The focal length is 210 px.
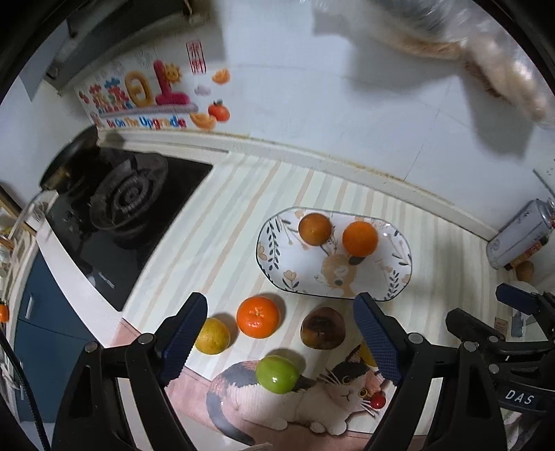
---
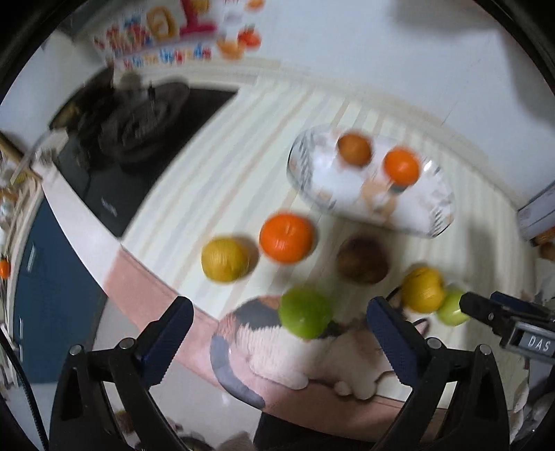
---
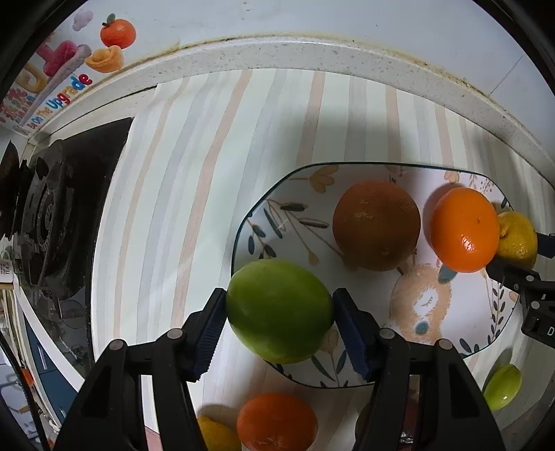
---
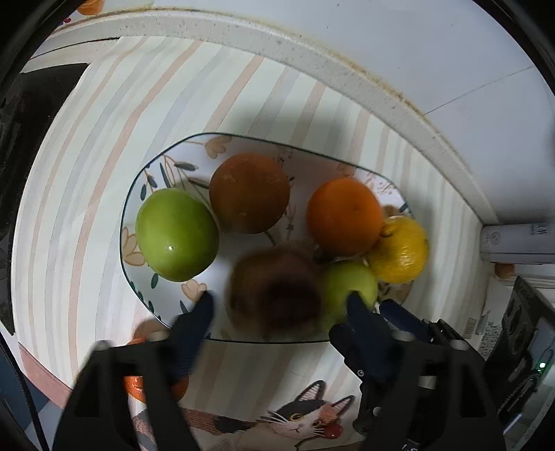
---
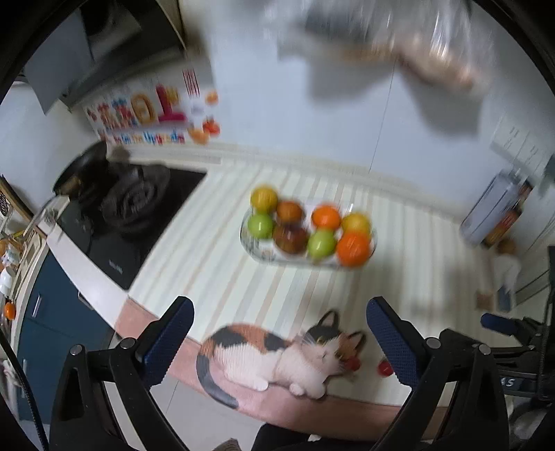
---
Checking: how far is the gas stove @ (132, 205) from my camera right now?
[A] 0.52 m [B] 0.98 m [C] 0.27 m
A
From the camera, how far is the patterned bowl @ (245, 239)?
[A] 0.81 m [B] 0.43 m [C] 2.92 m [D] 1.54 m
B
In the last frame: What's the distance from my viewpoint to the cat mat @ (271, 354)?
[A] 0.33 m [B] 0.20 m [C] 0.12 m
A
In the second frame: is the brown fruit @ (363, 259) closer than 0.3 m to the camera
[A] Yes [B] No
A
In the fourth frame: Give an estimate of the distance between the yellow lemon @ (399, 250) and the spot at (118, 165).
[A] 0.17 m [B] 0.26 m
B
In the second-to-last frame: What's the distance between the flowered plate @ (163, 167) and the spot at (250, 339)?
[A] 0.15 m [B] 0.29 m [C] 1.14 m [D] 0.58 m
A
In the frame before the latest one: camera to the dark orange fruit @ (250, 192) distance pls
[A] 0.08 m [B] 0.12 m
B
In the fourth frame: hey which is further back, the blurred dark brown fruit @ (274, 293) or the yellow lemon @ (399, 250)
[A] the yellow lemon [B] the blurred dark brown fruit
A
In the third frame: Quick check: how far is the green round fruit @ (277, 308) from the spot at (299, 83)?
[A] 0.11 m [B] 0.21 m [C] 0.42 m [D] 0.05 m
B
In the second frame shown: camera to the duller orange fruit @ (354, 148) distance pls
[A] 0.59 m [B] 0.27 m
B
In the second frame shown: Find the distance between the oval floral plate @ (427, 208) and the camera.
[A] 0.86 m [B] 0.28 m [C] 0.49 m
B
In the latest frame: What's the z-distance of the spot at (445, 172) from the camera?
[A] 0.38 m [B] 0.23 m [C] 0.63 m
A
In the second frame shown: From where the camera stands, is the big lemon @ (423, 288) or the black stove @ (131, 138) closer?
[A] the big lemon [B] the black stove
A
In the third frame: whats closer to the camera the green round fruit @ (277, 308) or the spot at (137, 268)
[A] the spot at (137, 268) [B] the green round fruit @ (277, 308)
B
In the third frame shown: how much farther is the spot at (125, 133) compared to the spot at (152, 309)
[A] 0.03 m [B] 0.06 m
A
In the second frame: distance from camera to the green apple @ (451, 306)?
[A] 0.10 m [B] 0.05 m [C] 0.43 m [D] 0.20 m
D
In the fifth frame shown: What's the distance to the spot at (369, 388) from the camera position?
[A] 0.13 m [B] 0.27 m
B
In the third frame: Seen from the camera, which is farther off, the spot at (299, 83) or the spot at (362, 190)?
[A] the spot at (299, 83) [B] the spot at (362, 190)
A
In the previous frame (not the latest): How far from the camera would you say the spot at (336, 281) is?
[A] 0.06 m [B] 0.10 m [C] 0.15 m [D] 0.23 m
C
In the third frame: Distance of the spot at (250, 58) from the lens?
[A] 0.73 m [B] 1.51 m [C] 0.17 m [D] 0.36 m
C
